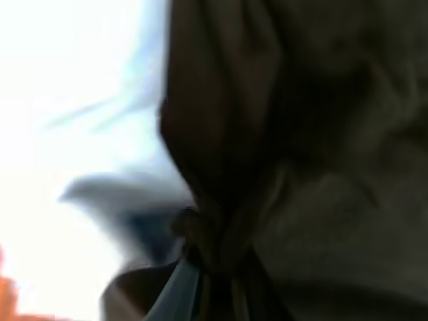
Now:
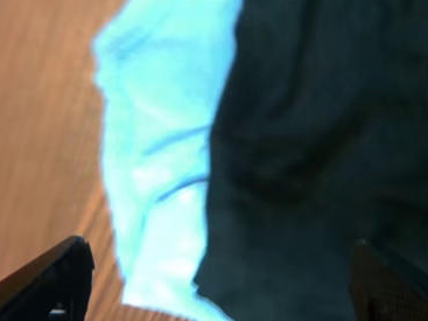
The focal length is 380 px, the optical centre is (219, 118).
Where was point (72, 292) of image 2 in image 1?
on the gripper
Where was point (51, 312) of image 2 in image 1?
on the gripper
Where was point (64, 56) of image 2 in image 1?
out of view
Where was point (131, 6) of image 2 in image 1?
out of view
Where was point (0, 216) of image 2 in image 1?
out of view
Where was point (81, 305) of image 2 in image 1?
on the gripper
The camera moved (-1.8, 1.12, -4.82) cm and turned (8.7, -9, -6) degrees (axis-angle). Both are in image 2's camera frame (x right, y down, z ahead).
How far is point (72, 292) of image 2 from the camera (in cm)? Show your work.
Match in image 1: it moves with the camera, so can't triangulate
Estimated depth ≈ 8.4 cm
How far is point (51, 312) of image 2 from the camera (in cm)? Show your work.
Match in image 1: it moves with the camera, so can't triangulate
Estimated depth ≈ 7.6 cm
